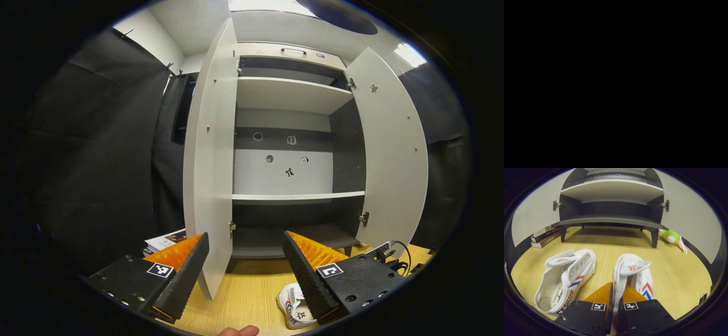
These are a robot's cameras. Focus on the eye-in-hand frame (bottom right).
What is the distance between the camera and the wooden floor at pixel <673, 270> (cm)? 20.4
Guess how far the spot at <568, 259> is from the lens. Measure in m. 0.115
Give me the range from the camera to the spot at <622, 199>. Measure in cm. 37.6
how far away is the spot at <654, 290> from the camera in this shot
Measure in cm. 14.7
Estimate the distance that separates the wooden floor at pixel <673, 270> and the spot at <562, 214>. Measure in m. 0.563
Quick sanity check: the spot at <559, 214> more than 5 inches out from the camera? Yep
